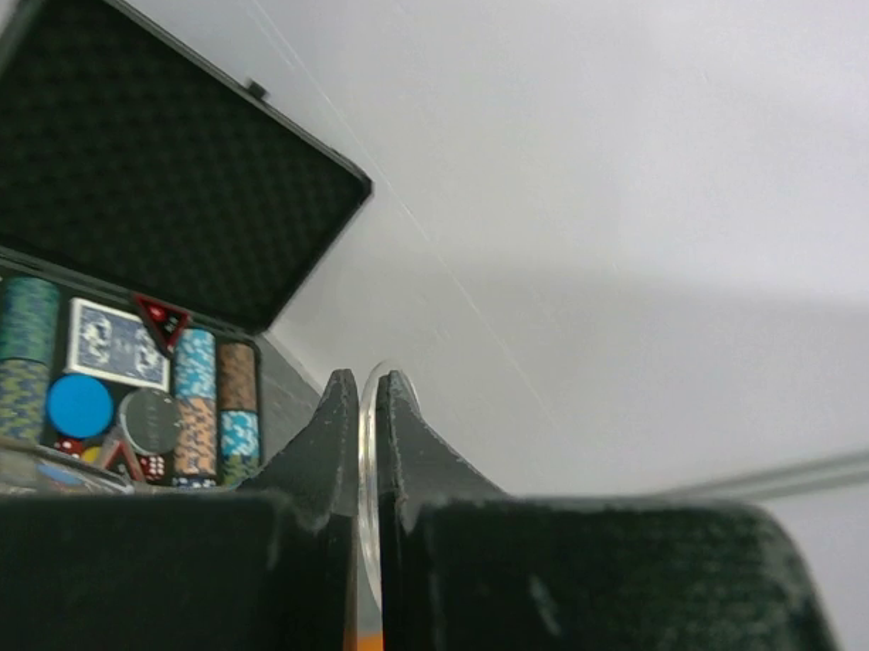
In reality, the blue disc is five centimetres wide.
